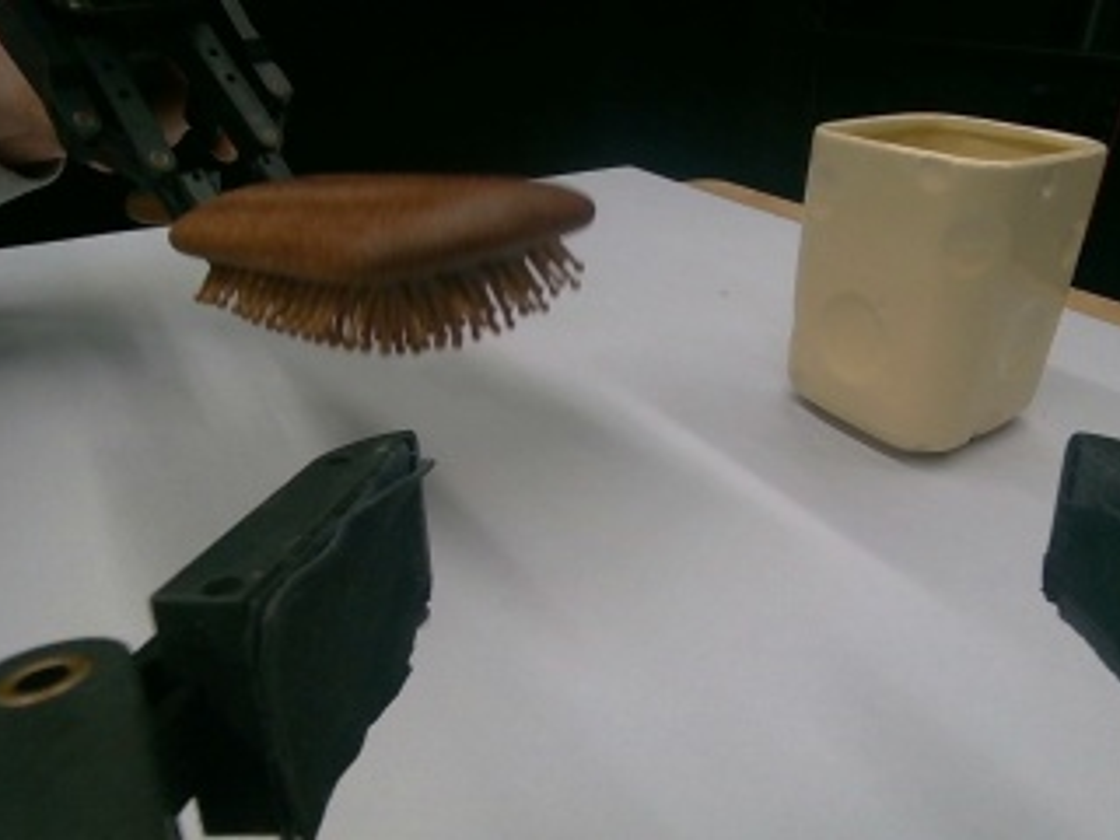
width of the cup in scene (cm) ... 9.7
the cup range from camera (cm) ... 23.5
